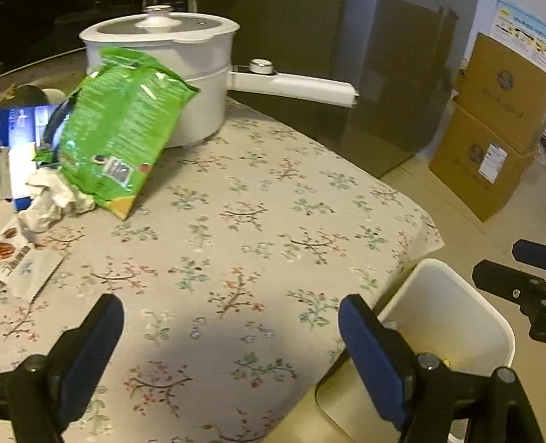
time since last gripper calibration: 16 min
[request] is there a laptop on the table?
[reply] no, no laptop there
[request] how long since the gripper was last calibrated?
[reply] It was last calibrated 16 min ago.
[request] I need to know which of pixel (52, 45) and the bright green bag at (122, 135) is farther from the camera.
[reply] pixel (52, 45)
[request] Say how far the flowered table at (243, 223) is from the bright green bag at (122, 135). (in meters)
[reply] 0.169
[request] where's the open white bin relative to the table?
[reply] It's on the floor next to the table.
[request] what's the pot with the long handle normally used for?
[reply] It's normally used for cooking food.
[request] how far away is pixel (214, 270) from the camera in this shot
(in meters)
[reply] 0.300
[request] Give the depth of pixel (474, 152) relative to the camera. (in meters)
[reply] 0.940
